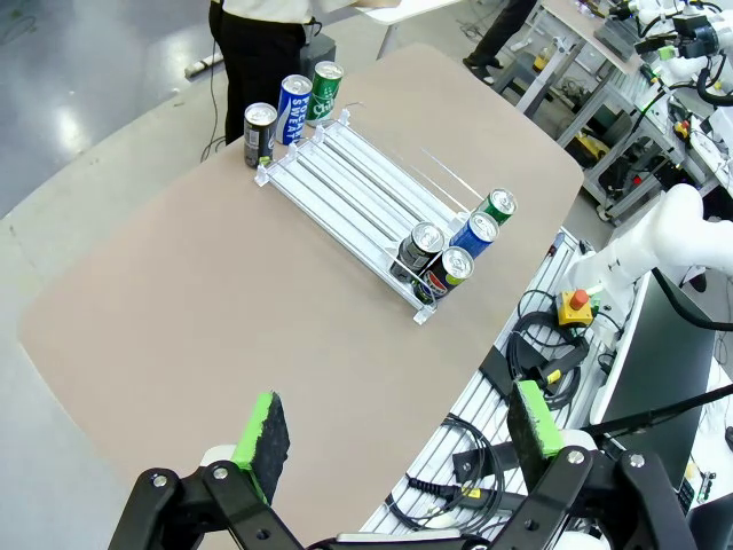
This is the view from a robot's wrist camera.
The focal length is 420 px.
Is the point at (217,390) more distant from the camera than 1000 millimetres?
no
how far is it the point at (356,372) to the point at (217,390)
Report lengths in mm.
about 208 millimetres
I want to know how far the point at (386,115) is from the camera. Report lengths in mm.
about 856 millimetres
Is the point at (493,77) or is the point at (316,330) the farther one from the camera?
the point at (493,77)
